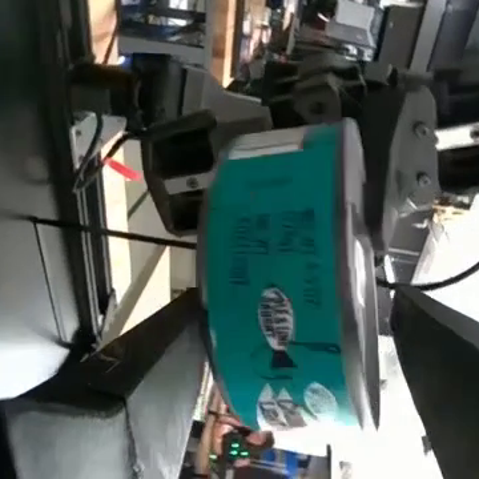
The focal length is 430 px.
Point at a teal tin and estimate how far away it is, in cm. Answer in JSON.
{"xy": [285, 252], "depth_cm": 9.0}
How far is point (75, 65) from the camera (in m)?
0.459
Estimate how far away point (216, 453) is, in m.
3.324
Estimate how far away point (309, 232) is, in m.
0.089
